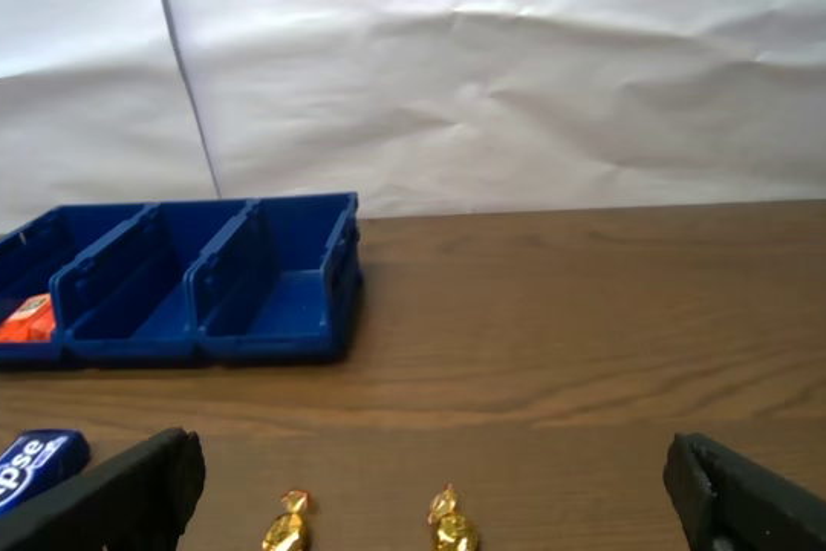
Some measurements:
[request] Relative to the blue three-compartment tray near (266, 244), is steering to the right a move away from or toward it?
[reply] away from
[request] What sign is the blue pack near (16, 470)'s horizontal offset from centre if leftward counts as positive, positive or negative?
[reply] positive
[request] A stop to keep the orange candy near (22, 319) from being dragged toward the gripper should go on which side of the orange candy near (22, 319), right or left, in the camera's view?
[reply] right
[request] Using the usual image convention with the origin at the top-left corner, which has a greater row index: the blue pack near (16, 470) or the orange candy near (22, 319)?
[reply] the blue pack
